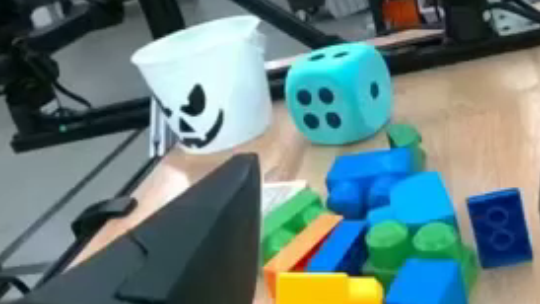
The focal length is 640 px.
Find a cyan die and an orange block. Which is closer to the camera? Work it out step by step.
Cyan die: at (339, 77), depth ≈ 59.5 cm
Orange block: at (292, 257), depth ≈ 39.5 cm
Comparison: 39.5 < 59.5
Answer: orange block
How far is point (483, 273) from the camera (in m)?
0.389
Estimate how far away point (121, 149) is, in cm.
86.0
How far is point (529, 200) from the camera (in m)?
0.449
